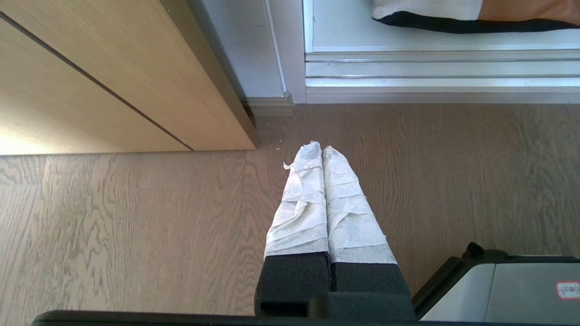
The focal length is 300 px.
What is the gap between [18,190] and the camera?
76.7cm

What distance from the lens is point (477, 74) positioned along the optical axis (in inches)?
27.11

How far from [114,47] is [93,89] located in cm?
13.2

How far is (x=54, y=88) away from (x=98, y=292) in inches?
19.95

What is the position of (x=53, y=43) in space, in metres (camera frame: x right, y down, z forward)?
(-0.257, -0.133, 0.318)

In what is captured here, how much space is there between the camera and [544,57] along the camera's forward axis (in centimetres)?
68.9

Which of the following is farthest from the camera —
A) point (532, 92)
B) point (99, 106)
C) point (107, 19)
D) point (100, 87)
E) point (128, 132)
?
point (532, 92)

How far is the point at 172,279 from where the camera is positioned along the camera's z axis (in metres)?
0.686

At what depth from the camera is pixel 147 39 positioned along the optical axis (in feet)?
1.011

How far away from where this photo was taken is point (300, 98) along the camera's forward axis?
749 mm

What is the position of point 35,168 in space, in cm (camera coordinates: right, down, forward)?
(-67.4, 0.5, 77.3)

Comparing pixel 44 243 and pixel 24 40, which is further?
pixel 44 243

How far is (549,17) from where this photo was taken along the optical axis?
60.5 centimetres

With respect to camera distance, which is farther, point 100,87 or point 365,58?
point 365,58

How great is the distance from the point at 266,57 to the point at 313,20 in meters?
0.222

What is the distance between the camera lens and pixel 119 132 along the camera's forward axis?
1.962 feet

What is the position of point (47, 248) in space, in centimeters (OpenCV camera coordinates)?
(-60.5, 20.5, 72.7)

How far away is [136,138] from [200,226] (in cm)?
24.6

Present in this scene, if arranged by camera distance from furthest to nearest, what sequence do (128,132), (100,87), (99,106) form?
(128,132)
(99,106)
(100,87)

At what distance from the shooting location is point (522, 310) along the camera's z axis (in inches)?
16.22

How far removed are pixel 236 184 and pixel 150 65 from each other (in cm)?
41.0

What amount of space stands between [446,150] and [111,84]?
2.332ft

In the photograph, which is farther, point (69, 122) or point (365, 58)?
point (365, 58)
